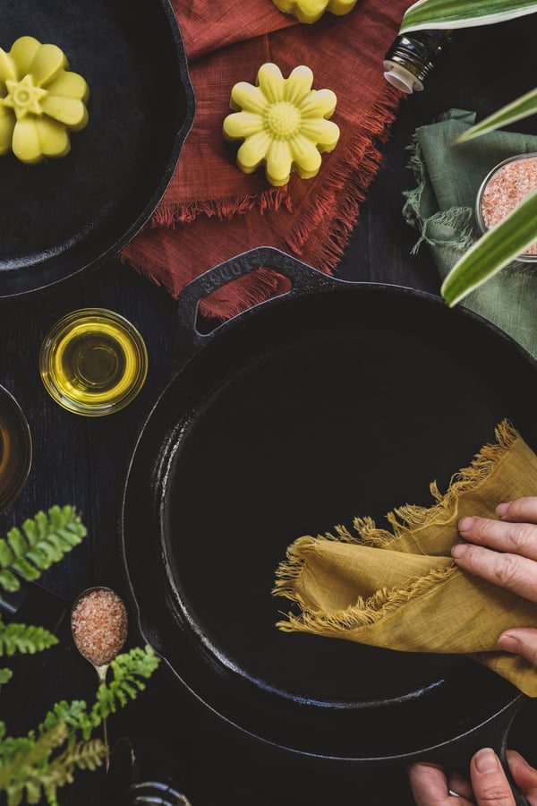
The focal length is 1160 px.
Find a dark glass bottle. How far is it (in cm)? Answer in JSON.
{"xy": [414, 58], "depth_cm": 72.8}
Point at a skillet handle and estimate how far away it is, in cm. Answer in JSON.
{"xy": [227, 275], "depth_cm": 70.3}
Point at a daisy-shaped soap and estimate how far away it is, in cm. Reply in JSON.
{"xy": [281, 124], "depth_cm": 72.9}
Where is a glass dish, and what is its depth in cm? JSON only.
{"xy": [93, 362], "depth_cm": 77.0}
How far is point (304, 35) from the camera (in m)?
0.752
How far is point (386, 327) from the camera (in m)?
0.780
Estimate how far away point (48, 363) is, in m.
0.760
